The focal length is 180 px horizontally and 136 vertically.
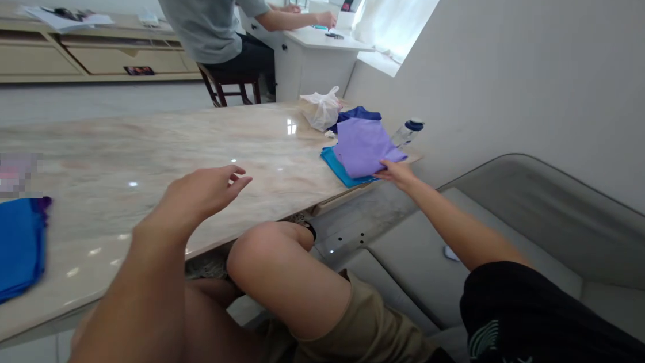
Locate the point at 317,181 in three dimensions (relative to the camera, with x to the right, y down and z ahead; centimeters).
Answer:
(-1.7, 0.0, 60.8)

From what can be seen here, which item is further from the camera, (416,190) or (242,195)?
(242,195)

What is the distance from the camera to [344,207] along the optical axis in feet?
3.711

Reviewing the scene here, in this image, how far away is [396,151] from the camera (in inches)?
22.34

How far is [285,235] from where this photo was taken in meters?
0.357

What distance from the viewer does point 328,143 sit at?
0.758 meters

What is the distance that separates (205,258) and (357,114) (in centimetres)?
96.9

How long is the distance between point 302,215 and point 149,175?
534 mm

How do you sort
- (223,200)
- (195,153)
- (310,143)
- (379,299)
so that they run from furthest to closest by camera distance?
(310,143), (195,153), (379,299), (223,200)

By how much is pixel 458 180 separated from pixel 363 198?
555 mm

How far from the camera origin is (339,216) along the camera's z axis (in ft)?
3.568

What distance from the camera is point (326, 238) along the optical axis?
941mm

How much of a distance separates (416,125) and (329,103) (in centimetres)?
36.5

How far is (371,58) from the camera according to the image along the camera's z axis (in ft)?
3.505

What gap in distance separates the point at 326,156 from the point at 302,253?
18.22 inches

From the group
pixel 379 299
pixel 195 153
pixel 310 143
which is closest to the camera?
pixel 379 299

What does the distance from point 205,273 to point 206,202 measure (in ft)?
1.901

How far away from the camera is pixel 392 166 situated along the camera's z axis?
0.477m

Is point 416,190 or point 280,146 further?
point 280,146

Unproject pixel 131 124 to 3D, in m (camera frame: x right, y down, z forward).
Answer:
(-0.667, -0.269, 0.670)

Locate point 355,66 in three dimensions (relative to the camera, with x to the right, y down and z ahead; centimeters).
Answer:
(20.5, -95.2, 107.2)

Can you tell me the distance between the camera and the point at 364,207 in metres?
1.131

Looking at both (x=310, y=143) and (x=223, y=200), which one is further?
(x=310, y=143)
